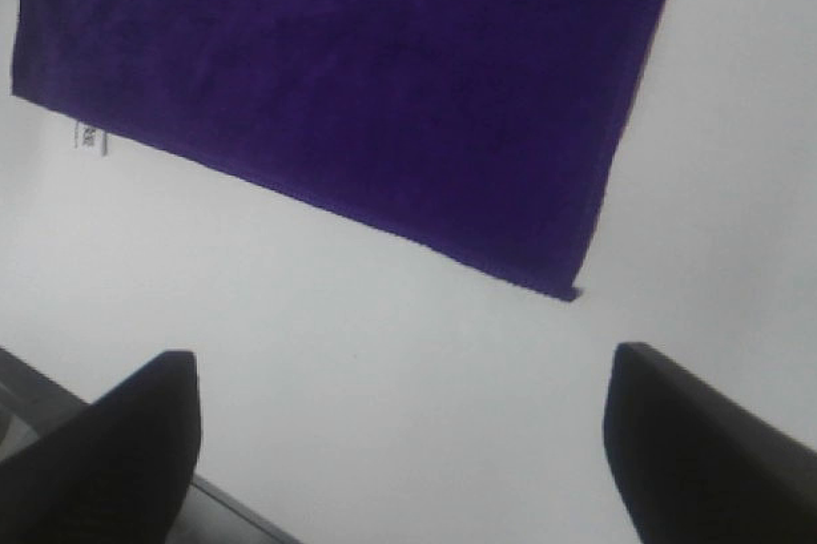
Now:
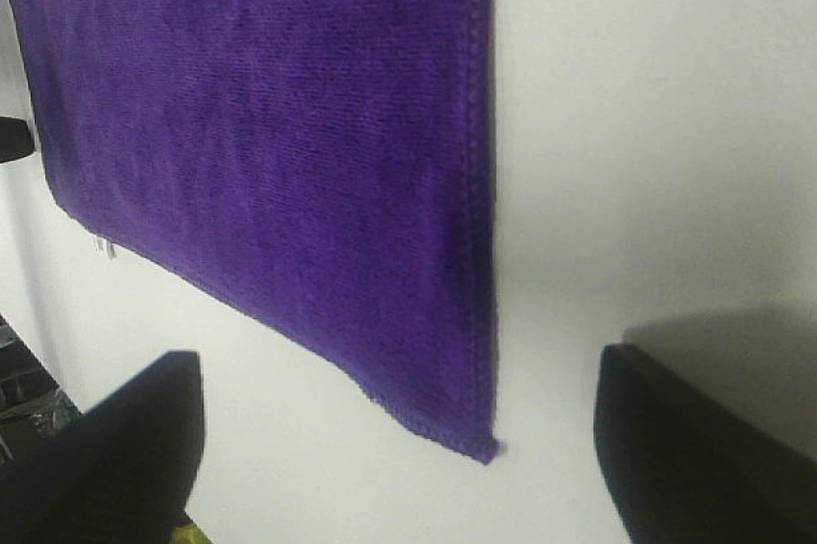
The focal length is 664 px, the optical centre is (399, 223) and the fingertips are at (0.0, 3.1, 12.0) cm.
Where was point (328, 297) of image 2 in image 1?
[438, 192]
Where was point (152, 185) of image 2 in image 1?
[222, 88]
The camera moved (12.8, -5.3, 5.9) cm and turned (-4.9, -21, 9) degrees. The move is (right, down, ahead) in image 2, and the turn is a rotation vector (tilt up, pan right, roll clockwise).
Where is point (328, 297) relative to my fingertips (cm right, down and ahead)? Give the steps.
Match in image 1: (438, 192)
Lens distortion: small
Without the rotation = (438, 192) rotated by (4.9, 21, -9) degrees = (689, 102)
Disparity in x = 689 - 328 = 361 px
Pixels from centre = 689 - 399 = 290 px
Depth = (focal length · move right - pixels from centre · move ahead) / disparity = (664 · 12.8 - 290 · 5.9) / 361 = (8499.2 - 1711) / 361 = 6788.2 / 361 = 18.8 cm
Right of the camera = (x - centre x) · depth / focal length = (328 - 399) · 18.8 / 664 = -2.0 cm
Down from the camera = (y - centre y) · depth / focal length = (297 - 223) · 18.8 / 664 = 2.1 cm
From the fingertips = (right, down, depth) - fingertips = (-2.0, 2.1, 18.8) - (0.0, 3.1, 12.0) = (-2.0, -1.0, 6.8) cm
Between the fingers? no
